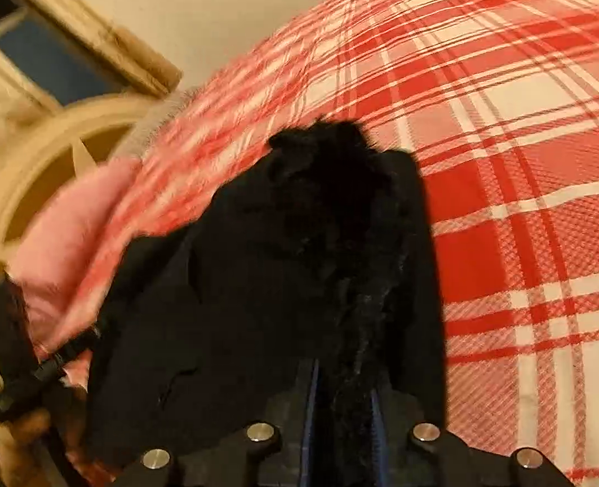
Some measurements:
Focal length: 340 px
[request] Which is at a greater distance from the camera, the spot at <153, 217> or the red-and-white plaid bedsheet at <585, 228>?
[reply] spot at <153, 217>
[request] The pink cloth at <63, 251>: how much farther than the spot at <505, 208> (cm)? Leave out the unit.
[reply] 58.9
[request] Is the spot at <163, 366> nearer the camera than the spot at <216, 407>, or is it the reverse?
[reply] spot at <216, 407>
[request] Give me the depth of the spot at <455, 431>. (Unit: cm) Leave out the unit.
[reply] 9.4
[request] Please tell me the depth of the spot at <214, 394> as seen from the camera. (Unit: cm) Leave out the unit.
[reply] 16.3
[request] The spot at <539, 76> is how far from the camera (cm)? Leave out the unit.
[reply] 15.8
